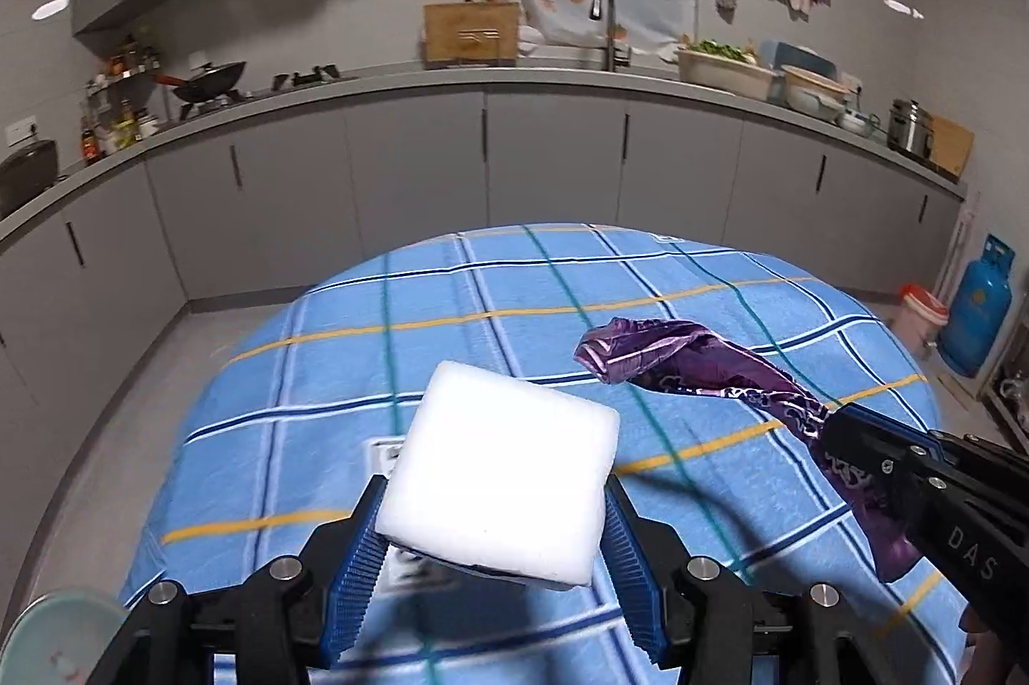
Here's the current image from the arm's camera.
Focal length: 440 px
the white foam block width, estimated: 0.054 meters
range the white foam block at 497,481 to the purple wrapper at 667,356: 0.101 meters
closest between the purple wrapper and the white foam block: the white foam block
